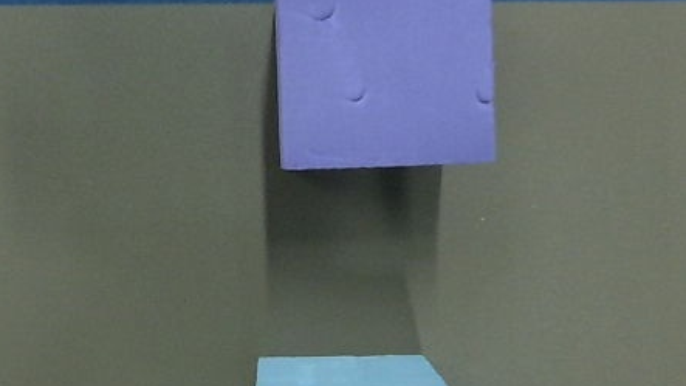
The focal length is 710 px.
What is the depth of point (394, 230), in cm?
26.4
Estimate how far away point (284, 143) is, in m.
0.203
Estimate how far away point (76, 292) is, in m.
0.262
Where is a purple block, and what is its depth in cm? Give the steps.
Position in the image: (384, 34)
Opposite edges: (277, 62), (491, 56)
Apparent span = √((491 − 277)² + (62 − 56)²) = 214 px
Actual span ≈ 6.1 cm
Distance from the camera = focal length × actual span ÷ apparent span = 710 × 6.1 ÷ 214 = 20.2 cm
